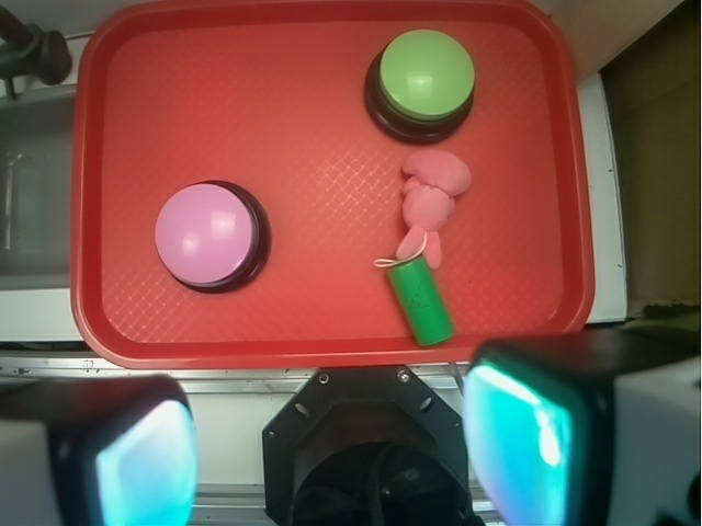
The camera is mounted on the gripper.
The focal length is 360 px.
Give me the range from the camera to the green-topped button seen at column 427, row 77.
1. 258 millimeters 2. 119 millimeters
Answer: 1
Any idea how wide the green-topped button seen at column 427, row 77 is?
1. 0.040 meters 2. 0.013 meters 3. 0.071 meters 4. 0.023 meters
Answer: 3
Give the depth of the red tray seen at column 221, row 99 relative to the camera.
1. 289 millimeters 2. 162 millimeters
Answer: 1
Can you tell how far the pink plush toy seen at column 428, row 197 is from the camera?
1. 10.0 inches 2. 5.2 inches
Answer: 1
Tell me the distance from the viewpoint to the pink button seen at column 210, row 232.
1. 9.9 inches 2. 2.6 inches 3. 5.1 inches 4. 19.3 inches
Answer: 1
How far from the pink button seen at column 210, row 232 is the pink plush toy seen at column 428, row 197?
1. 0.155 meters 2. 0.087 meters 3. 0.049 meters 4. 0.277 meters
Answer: 1
